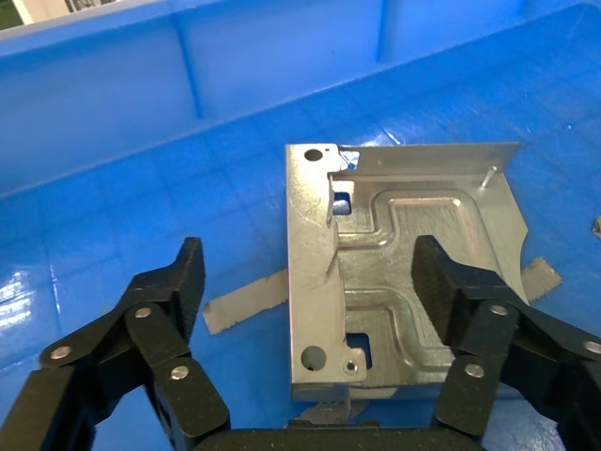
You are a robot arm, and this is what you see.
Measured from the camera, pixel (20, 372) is 21.8 centimeters away.
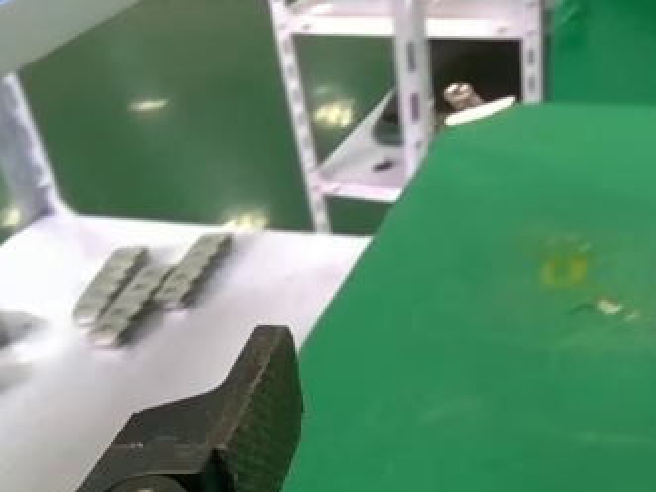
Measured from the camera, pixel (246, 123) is 276.9 centimeters away.
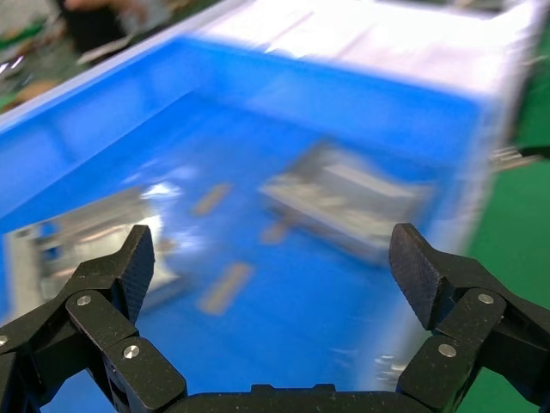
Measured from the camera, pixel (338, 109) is 40.5 centimeters away.
